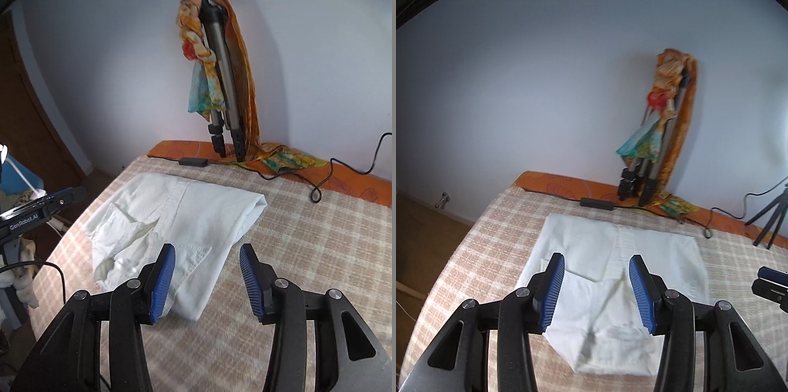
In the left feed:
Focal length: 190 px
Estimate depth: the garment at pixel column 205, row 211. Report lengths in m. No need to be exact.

0.29m

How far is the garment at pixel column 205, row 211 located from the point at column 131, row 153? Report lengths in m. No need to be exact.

0.64m

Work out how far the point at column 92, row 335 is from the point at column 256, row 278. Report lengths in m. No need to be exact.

0.07m

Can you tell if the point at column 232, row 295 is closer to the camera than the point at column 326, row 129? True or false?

true

